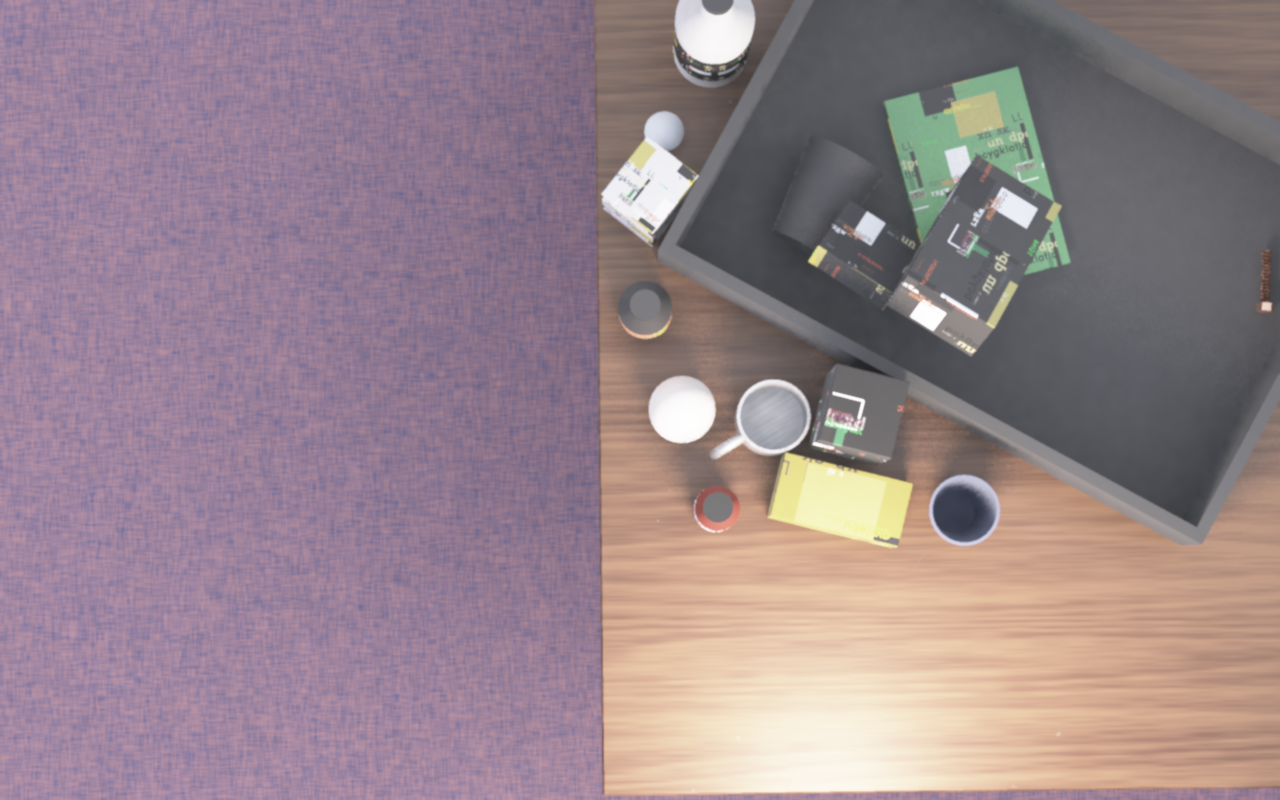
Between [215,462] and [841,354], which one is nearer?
[841,354]

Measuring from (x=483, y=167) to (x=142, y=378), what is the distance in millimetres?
506

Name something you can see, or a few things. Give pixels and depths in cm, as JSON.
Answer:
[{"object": "bottle", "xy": [716, 508], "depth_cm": 304.1}, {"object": "box", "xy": [840, 500], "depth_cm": 306.7}]

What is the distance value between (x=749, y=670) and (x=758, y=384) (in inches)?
11.56

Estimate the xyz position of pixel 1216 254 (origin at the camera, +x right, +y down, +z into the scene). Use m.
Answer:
(0.583, -0.147, 3.155)

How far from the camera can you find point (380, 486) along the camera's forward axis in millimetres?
3924

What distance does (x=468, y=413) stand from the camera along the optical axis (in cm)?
392.9

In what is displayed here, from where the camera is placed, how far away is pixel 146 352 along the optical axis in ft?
12.906

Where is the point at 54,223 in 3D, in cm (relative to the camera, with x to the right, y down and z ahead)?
(-74.0, -22.3, 394.3)

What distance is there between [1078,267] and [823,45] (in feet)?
1.124

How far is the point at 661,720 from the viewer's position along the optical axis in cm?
313.3

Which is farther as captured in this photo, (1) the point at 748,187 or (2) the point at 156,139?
(2) the point at 156,139

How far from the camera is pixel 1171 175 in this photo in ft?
10.366

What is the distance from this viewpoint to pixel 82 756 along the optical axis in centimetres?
390.6

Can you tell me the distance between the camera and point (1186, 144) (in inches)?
124.46

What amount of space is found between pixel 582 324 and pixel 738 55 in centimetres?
96.2

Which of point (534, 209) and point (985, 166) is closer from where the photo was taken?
point (985, 166)

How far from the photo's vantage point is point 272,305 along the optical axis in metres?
3.937
